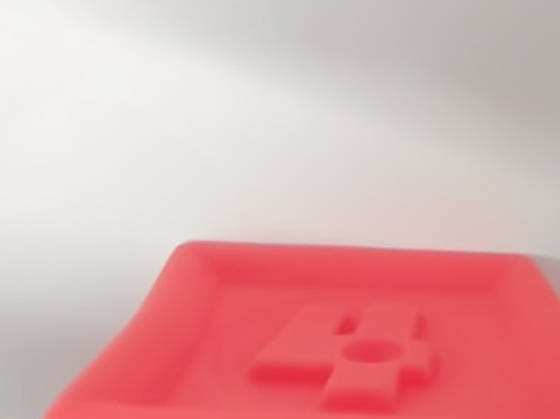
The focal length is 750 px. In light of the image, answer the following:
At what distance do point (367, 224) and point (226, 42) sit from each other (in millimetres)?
33

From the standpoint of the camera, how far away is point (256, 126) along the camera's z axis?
110 mm

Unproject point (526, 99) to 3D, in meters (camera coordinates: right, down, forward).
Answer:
(0.035, -0.016, 0.104)

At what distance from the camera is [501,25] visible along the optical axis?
4.04 inches

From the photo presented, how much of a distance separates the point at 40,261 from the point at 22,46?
32 mm

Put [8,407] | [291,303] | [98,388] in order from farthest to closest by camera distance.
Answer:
[8,407] > [291,303] > [98,388]

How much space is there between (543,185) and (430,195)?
1.6 centimetres

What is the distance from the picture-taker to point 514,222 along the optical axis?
0.108 metres

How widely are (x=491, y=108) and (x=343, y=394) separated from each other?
0.050 m

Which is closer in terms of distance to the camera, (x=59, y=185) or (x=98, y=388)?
(x=98, y=388)

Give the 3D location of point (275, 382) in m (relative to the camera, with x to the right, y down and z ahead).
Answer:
(-0.001, 0.019, 0.082)

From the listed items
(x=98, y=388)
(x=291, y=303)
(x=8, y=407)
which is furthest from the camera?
(x=8, y=407)

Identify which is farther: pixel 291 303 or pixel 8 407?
pixel 8 407

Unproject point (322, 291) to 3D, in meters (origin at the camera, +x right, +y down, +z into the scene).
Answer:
(0.006, 0.012, 0.106)

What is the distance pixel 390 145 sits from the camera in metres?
0.108

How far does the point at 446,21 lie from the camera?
10.3cm

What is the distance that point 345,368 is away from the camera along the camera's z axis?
0.081 meters

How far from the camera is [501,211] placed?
10.8 cm

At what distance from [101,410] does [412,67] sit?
63 mm

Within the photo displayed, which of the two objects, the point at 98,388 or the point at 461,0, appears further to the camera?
the point at 461,0

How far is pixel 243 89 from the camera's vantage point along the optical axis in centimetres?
10.9

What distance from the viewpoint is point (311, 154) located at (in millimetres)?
110
